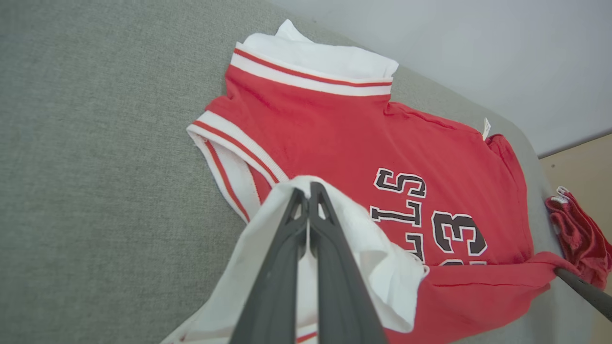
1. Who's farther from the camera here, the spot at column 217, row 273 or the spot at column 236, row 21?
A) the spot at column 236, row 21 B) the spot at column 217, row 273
A
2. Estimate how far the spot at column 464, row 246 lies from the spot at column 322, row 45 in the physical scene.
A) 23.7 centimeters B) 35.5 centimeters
A
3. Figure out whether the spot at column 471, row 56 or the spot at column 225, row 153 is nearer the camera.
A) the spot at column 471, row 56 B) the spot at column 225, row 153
B
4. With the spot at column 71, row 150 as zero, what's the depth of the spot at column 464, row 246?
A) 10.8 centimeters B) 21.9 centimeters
A
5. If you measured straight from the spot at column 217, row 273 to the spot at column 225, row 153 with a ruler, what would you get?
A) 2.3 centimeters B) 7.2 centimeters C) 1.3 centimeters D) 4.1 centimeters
B
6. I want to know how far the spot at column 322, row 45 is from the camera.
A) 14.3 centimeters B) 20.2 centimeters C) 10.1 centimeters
B
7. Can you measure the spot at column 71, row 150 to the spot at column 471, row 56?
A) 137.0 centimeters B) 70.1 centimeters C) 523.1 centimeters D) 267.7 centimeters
B
